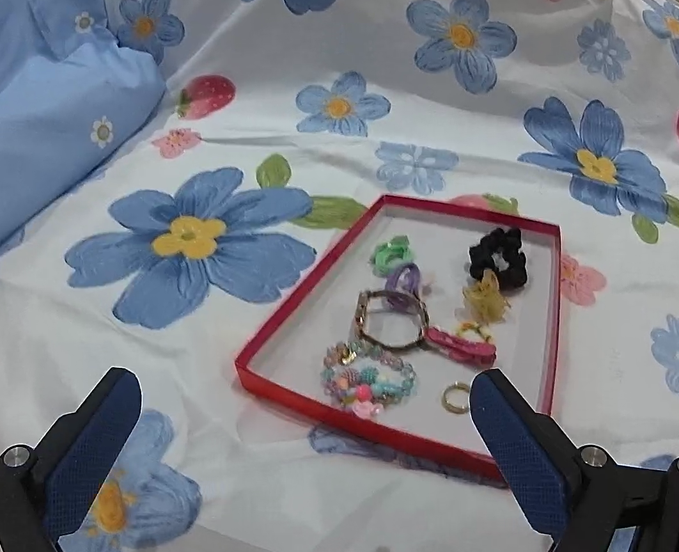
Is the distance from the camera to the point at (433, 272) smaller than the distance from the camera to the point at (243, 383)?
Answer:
no
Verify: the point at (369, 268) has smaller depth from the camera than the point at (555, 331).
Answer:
no
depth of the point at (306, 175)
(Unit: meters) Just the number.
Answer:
0.511
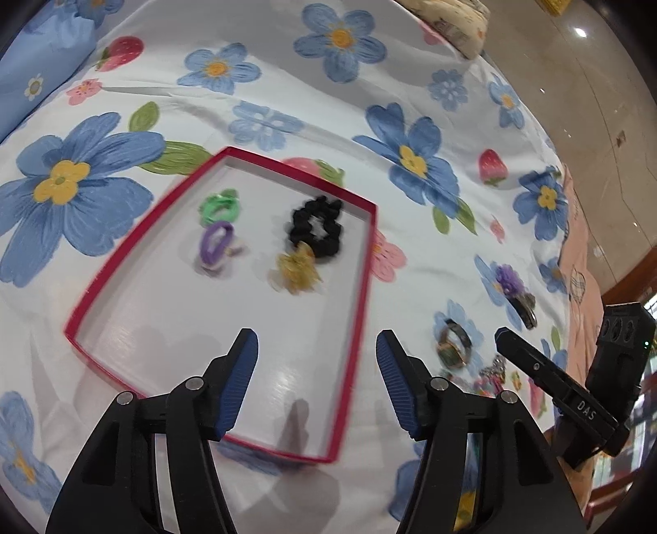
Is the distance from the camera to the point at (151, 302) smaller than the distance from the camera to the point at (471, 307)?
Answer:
yes
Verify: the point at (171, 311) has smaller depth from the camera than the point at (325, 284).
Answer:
yes
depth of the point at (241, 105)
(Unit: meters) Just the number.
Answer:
0.320
